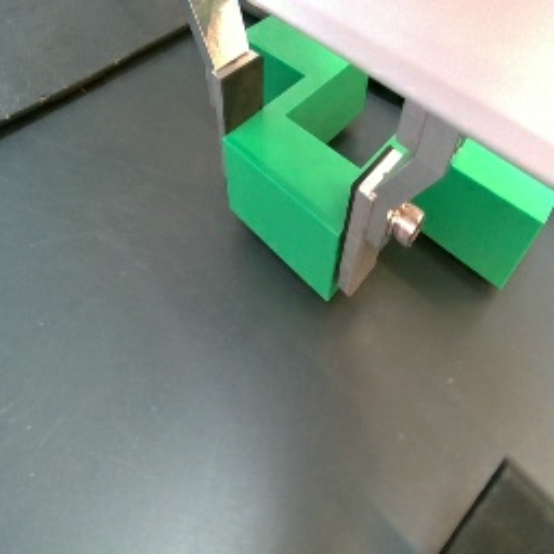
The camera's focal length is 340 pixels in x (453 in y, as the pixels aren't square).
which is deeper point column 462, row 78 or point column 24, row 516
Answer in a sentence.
That's point column 24, row 516.
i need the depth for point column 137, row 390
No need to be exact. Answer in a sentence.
Its depth is about 130 mm.
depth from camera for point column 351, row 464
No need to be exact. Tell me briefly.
Depth: 116 mm.
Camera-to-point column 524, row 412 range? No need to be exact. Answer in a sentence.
It's 125 mm away.
